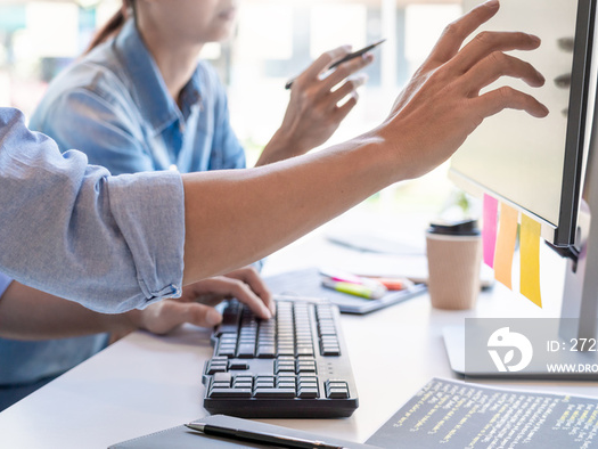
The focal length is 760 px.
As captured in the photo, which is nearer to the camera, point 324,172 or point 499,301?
point 324,172

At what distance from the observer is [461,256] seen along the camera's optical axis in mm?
1080

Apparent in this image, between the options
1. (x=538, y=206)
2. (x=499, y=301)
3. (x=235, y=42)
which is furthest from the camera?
(x=235, y=42)

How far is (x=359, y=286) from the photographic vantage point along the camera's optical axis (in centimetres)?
118

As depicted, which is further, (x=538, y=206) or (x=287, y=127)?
(x=287, y=127)

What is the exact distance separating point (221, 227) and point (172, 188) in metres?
0.05

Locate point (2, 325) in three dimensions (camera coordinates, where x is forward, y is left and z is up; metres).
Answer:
(1.08, 0.42, -0.14)

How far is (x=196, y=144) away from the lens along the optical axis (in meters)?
1.76

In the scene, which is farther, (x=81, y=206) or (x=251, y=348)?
(x=251, y=348)

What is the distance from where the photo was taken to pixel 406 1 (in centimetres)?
352

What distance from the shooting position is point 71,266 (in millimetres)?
601

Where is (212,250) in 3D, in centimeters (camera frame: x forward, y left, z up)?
(63, 7, -2)

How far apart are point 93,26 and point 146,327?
9.91 feet

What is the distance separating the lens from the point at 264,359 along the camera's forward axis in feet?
2.66

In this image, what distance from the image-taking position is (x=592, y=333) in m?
0.86

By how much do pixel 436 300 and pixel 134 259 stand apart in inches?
23.8

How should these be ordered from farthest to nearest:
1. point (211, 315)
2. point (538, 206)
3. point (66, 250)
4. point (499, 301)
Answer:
point (499, 301), point (211, 315), point (538, 206), point (66, 250)

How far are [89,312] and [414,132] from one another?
23.1 inches

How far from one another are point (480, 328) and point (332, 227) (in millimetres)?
888

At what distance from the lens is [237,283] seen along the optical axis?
1.02 metres

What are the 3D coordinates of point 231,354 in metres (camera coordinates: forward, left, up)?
(0.82, 0.07, -0.14)

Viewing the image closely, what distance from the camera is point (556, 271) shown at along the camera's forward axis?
1.35 m

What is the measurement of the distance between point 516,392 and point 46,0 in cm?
343
